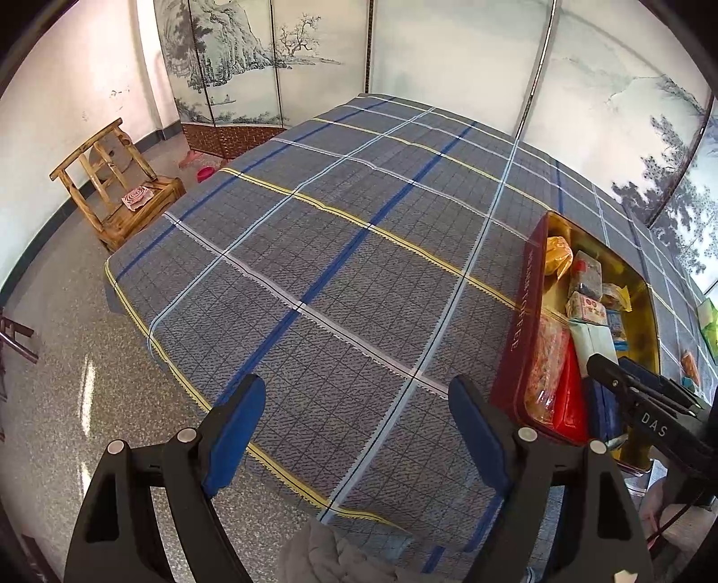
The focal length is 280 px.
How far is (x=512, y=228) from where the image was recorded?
286mm

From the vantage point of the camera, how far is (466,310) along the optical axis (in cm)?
22.2

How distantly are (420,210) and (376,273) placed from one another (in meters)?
0.105

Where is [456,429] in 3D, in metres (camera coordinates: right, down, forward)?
(0.069, 0.087, 0.169)

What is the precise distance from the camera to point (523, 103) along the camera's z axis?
49.4 centimetres

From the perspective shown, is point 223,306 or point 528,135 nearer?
point 223,306

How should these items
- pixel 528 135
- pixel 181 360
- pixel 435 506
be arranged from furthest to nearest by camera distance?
pixel 528 135 > pixel 181 360 > pixel 435 506

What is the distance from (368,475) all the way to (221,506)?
29.32 inches

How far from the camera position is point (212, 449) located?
62mm

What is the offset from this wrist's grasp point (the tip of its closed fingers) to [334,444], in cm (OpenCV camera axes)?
(-1.5, 5.6, 3.3)

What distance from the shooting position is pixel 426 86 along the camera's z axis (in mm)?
608

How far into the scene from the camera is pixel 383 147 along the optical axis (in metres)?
0.370

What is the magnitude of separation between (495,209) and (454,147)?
173 millimetres

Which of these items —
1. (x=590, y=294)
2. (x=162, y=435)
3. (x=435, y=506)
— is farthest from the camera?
(x=162, y=435)

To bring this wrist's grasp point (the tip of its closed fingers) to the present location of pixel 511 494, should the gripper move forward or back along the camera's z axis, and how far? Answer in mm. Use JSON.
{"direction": "back", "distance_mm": 83}

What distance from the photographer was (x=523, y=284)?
0.230 m

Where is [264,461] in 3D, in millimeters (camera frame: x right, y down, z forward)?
(-62, 104, 154)

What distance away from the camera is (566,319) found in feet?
0.660

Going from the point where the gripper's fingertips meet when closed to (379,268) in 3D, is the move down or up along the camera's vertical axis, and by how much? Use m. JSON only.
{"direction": "up", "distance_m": 0.067}

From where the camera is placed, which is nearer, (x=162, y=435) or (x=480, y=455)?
(x=480, y=455)

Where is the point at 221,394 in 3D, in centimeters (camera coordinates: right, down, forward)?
(-9.8, 6.5, 17.5)

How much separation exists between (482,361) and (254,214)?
26.7 cm

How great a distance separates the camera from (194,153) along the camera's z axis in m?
1.501

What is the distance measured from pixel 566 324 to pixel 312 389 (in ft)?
0.735

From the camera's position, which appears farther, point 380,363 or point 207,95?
point 207,95

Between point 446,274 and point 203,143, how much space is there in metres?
1.884

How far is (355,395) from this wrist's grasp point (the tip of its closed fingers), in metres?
0.059
